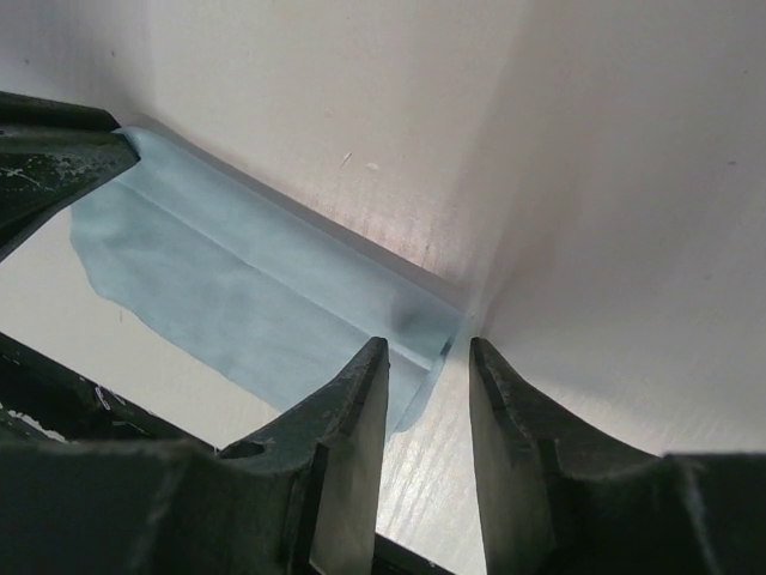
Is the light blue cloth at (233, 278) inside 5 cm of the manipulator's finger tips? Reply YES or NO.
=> NO.
